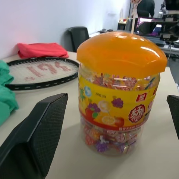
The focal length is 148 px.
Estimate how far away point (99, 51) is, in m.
0.177
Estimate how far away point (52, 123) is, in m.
0.075
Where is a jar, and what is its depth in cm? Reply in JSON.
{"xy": [120, 96], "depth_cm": 18.4}
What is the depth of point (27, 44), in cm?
70.7
